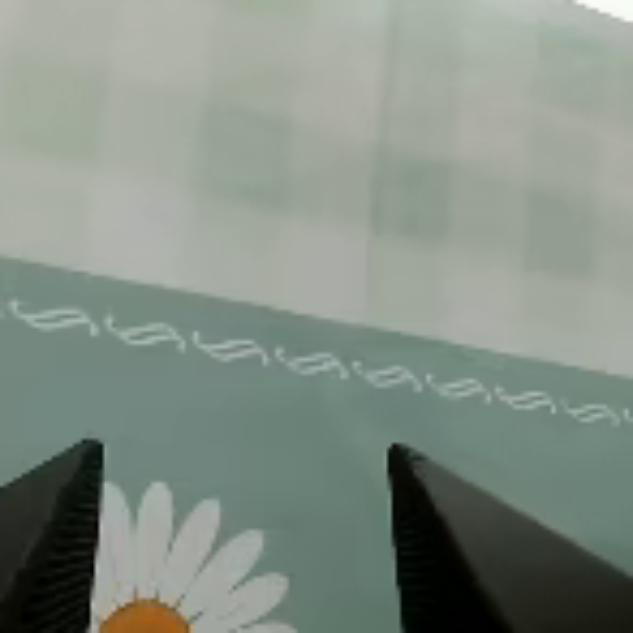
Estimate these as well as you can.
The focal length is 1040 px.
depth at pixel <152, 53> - 402 mm
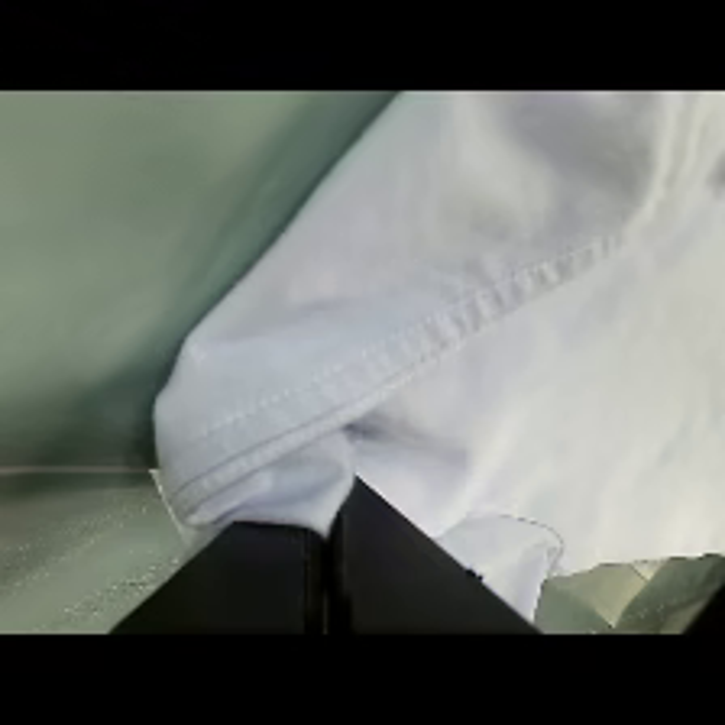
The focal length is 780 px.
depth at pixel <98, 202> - 113 mm
